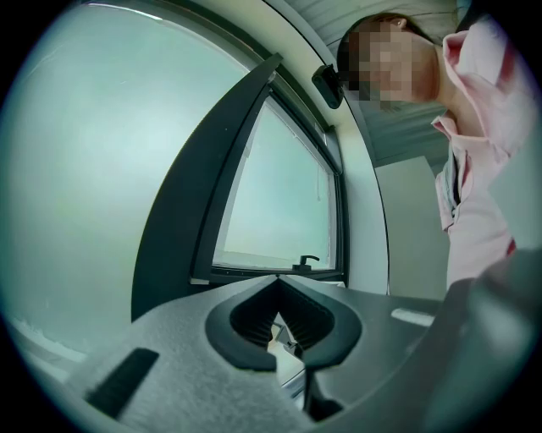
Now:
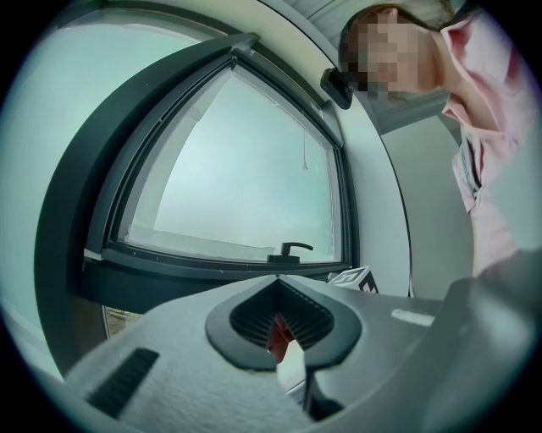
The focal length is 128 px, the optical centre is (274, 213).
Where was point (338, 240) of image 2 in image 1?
[333, 252]
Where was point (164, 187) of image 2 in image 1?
[230, 216]
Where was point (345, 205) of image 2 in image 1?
[340, 224]
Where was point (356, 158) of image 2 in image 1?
[352, 185]
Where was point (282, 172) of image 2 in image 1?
[300, 200]
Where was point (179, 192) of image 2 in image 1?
[240, 220]
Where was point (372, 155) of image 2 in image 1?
[365, 184]
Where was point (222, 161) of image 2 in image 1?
[265, 194]
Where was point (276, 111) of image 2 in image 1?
[295, 143]
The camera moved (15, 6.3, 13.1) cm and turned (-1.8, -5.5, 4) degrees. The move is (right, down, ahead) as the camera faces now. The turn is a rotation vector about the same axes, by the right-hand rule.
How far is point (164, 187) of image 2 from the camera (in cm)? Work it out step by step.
In image 1: (230, 216)
Lens distortion: too large to triangulate
Estimated depth ≈ 22.6 cm
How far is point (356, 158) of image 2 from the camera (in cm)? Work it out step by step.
In image 1: (352, 185)
Lens distortion: too large to triangulate
Estimated depth ≈ 71.3 cm
